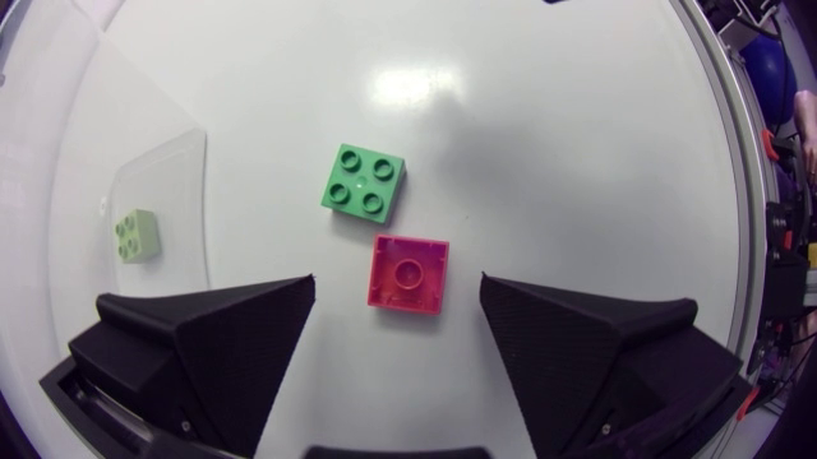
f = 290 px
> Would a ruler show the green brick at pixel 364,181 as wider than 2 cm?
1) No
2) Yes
2)
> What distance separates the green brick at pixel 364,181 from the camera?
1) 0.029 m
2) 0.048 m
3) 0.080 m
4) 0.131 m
4)
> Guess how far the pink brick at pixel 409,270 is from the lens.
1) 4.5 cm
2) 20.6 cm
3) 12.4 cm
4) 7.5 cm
3)
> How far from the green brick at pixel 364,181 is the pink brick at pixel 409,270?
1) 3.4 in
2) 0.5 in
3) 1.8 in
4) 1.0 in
3)
